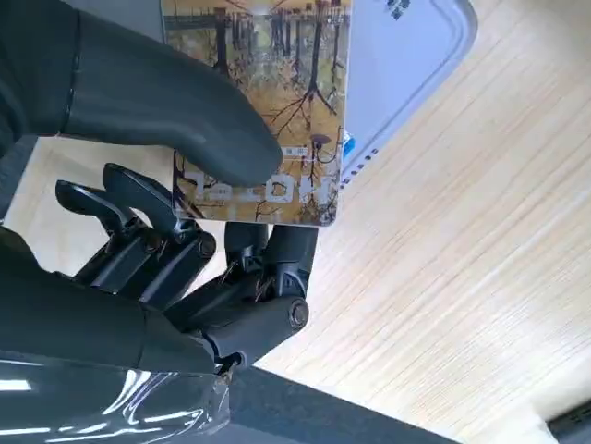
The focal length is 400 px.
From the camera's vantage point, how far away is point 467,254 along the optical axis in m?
0.220

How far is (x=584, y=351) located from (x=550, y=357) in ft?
0.072

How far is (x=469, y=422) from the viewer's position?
31.7 centimetres

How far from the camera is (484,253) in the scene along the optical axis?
0.220 meters

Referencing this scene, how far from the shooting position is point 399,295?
230mm

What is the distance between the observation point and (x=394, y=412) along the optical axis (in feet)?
0.991

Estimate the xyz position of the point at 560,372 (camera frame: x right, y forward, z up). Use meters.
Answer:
(0.186, 0.290, -0.106)

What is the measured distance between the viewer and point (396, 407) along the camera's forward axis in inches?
11.72

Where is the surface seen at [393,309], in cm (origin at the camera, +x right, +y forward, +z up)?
(5.7, 23.6, -5.1)

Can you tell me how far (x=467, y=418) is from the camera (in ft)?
1.030

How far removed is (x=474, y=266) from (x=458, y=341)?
0.063 meters

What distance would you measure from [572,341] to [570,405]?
82mm

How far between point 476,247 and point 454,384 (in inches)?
4.87

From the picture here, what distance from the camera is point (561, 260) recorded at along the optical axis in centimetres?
22.9

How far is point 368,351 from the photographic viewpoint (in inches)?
10.13

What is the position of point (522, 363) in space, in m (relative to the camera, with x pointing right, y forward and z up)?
(0.154, 0.279, -0.096)
